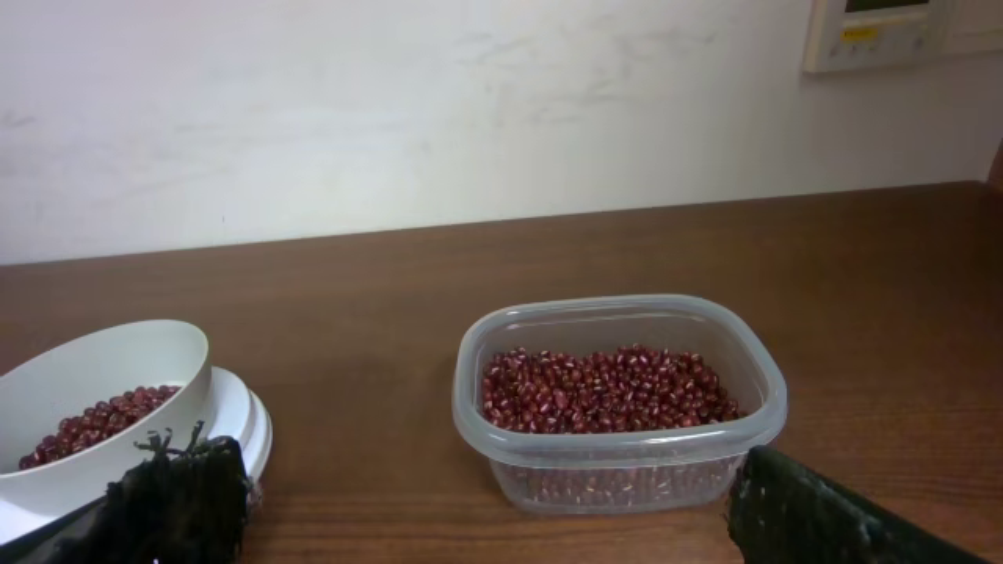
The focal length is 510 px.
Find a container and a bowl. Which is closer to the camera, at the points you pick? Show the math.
Container: pixel (615, 472), depth ≈ 23.5 cm
Bowl: pixel (148, 353), depth ≈ 32.3 cm
Comparison: 23.5 < 32.3
Answer: container
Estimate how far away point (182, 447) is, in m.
0.270
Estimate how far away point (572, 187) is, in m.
0.610
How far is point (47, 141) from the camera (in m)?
0.580
